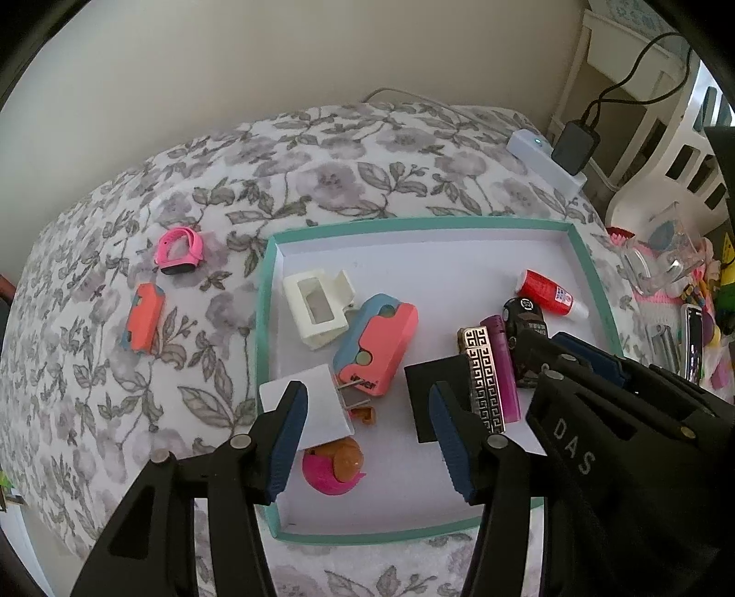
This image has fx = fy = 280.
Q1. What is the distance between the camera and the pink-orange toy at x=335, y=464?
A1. Approximately 14.5 cm.

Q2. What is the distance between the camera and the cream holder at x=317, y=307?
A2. Approximately 19.7 cm.

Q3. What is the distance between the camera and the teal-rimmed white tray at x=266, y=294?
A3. Approximately 20.9 cm.

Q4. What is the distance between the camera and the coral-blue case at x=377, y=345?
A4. Approximately 19.1 cm.

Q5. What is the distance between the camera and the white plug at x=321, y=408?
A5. Approximately 14.2 cm.

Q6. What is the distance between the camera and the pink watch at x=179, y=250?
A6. Approximately 25.4 cm.

